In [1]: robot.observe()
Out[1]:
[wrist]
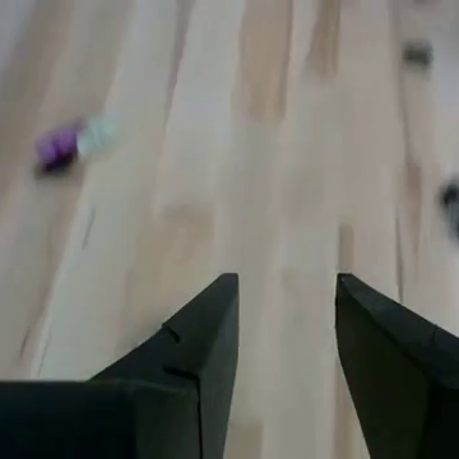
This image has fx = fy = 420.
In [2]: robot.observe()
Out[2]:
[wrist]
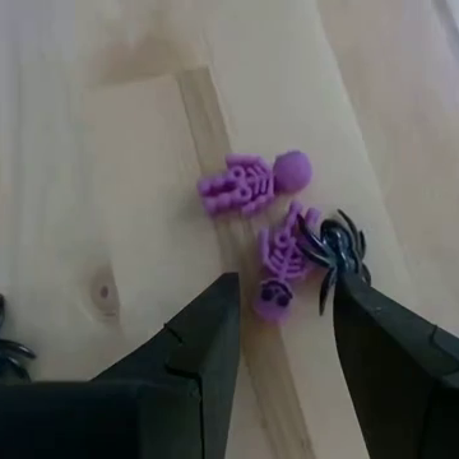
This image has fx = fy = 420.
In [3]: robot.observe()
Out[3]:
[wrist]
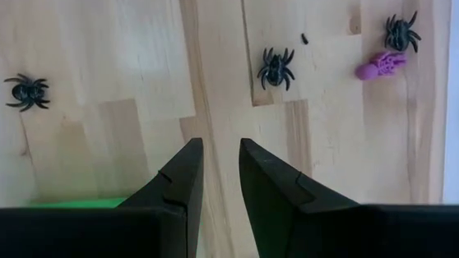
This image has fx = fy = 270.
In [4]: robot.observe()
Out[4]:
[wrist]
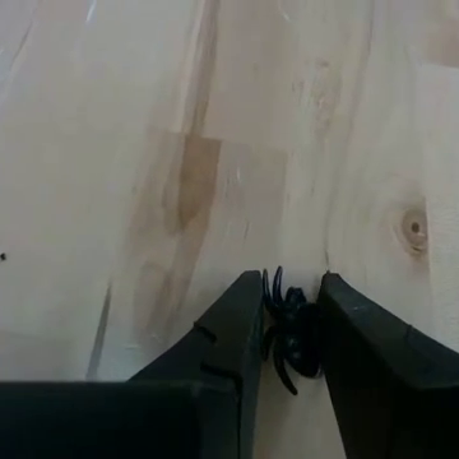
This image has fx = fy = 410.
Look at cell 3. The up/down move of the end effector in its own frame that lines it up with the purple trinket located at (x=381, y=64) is 18 mm up.
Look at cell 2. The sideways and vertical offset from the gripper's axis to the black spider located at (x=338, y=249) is 13 mm to the right and 7 mm up.
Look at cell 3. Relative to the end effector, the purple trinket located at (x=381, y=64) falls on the right.
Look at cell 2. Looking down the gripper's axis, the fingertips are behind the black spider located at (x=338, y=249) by 14 mm.
